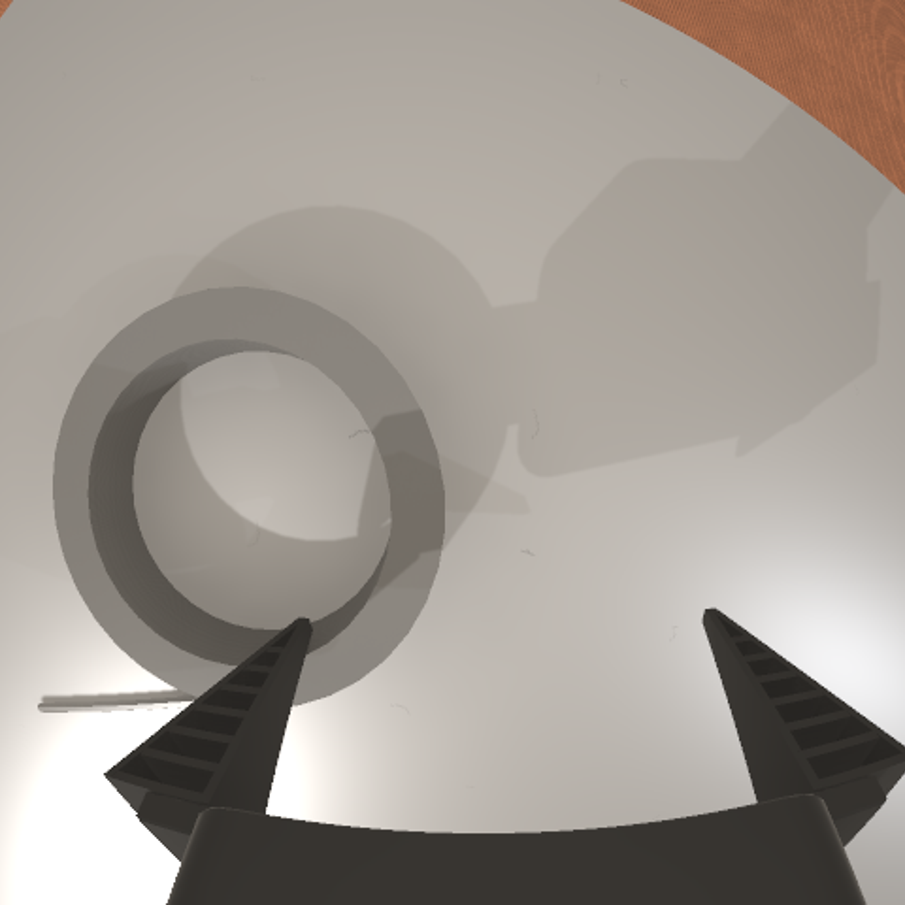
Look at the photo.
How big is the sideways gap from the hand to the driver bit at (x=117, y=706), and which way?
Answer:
12.0 centimetres to the left.
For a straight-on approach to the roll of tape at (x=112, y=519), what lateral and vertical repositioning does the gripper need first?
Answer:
10.1 centimetres to the left / 2.3 centimetres up.
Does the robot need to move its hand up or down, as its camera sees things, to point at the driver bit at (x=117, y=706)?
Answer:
Down.
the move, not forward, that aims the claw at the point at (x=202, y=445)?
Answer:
8.1 centimetres to the left / 3.4 centimetres up.
